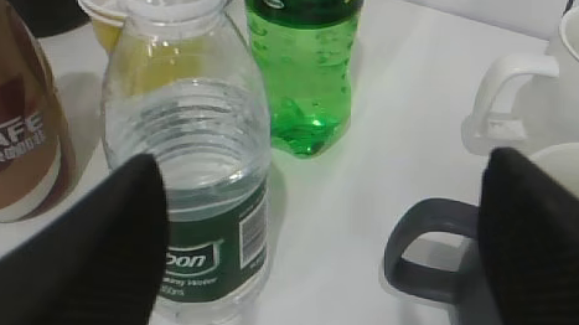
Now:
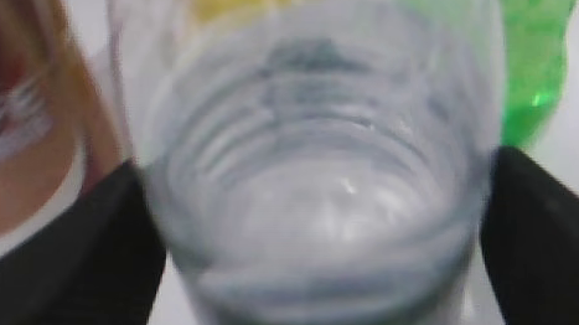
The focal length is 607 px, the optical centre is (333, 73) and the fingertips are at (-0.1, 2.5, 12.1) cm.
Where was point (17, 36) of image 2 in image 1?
[33, 87]
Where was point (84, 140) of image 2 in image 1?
[60, 147]
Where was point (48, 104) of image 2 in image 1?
[46, 125]
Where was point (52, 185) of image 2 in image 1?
[42, 173]
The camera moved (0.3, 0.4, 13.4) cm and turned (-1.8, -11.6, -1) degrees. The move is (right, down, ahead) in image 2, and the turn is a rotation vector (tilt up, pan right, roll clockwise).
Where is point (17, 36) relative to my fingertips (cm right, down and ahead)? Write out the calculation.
Match in image 1: (33, 87)
Lens distortion: small
With the camera's turn undone = (33, 87) rotated by (1.8, 11.6, 1) degrees = (174, 64)
Shift in x = 174 - 17 = 157 px
Pixels from centre = 174 - 333 = -159 px
Depth = (focal length * move right - pixels from centre * move ahead) / shift = (607 * 0.3 - (-159) * 13.4) / 157 = (182.1 - (-2130.6)) / 157 = 2312.7 / 157 = 14.7 cm
Right of the camera = (x - centre x) * depth / focal length = (17 - 333) * 14.7 / 607 = -7.7 cm
Down from the camera = (y - centre y) * depth / focal length = (36 - 73) * 14.7 / 607 = -0.9 cm
From the fingertips = (right, down, depth) - fingertips = (-7.7, -0.9, 14.7) - (-0.1, 2.5, 12.1) = (-7.6, -3.4, 2.6) cm
If I closed now, would that point be between the fingertips? no
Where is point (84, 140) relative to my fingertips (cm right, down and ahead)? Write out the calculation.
Match in image 1: (60, 147)
Lens distortion: small
With the camera's turn undone = (60, 147) rotated by (1.8, 11.6, 1) degrees = (197, 120)
Shift in x = 197 - 84 = 113 px
Pixels from centre = 197 - 333 = -136 px
Depth = (focal length * move right - pixels from centre * move ahead) / shift = (607 * 0.3 - (-136) * 13.4) / 113 = (182.1 - (-1822.4)) / 113 = 2004.5 / 113 = 17.7 cm
Right of the camera = (x - centre x) * depth / focal length = (84 - 333) * 17.7 / 607 = -7.3 cm
Down from the camera = (y - centre y) * depth / focal length = (140 - 73) * 17.7 / 607 = 2.0 cm
From the fingertips = (right, down, depth) - fingertips = (-7.3, 2.0, 17.7) - (-0.1, 2.5, 12.1) = (-7.2, -0.5, 5.6) cm
If I closed now, would that point be between the fingertips? no
